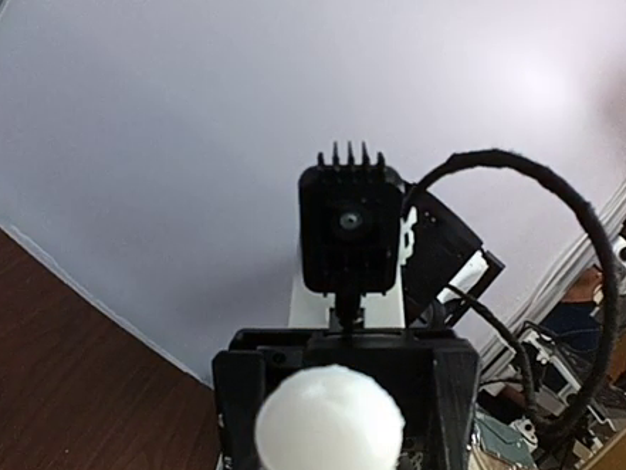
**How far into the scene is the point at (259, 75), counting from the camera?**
Approx. 0.652 m

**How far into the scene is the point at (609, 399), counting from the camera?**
Approx. 0.650 m

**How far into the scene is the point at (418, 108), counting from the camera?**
Approx. 0.653 m

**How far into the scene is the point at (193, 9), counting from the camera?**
Approx. 0.630 m

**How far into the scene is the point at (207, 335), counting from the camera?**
Approx. 0.755 m

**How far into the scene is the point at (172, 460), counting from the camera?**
Approx. 0.536 m

